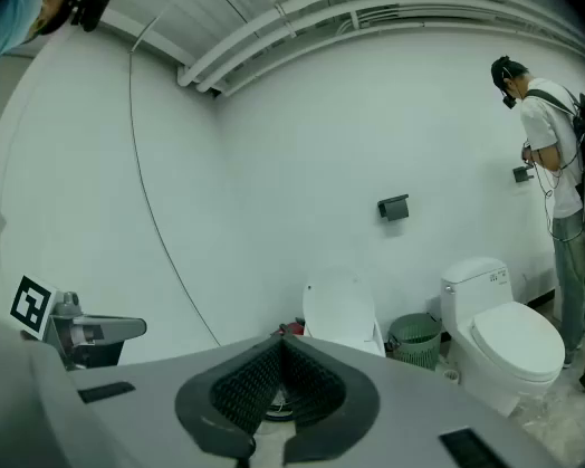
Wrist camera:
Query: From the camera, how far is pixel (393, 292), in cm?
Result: 104.4 cm.
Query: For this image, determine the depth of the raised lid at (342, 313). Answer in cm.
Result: It's about 82.6 cm away.
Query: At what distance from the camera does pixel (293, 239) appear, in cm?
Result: Roughly 129.3 cm.
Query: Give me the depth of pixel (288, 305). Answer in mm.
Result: It's roughly 1332 mm from the lens.
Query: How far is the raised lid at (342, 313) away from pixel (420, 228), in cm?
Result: approx 75.2 cm
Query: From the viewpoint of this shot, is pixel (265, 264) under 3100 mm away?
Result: yes
